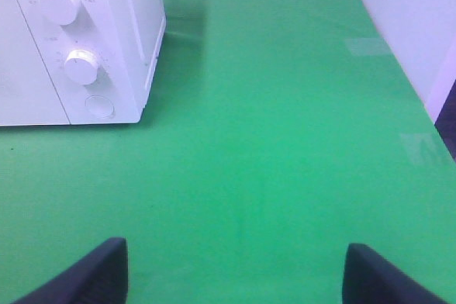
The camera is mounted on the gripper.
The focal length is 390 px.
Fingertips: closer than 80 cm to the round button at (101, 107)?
yes
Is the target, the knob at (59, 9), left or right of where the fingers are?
Should be left.
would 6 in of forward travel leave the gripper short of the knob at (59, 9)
yes
